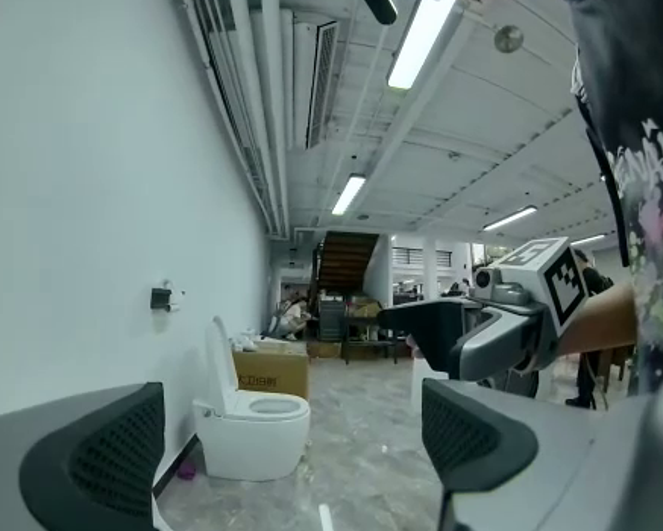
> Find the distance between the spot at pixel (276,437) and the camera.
107.3 centimetres
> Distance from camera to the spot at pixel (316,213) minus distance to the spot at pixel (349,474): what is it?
343.8 centimetres
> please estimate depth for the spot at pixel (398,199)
401.4 centimetres
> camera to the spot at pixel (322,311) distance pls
462.4 centimetres
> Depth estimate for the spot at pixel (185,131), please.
111.6 centimetres
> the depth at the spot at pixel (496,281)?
19.8 centimetres
